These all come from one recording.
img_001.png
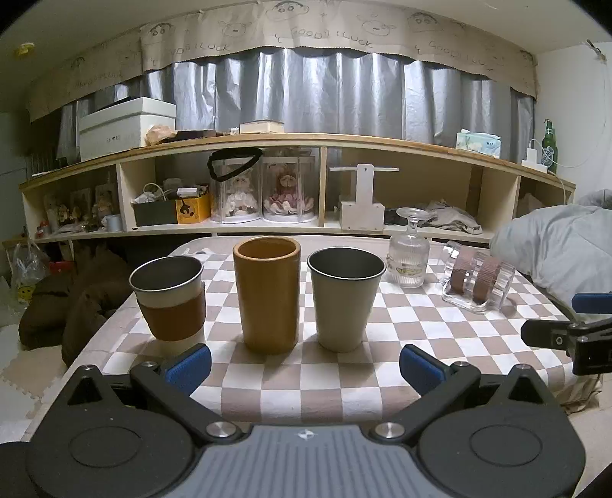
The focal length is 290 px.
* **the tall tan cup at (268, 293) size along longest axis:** 13.4 cm
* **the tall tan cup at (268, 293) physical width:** 6.5 cm
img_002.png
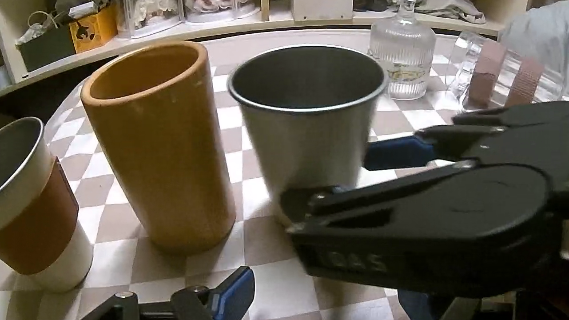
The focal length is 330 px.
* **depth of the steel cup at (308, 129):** 14.8 cm
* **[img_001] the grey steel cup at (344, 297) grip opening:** 6.7 cm
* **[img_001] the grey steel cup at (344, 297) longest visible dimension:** 12.0 cm
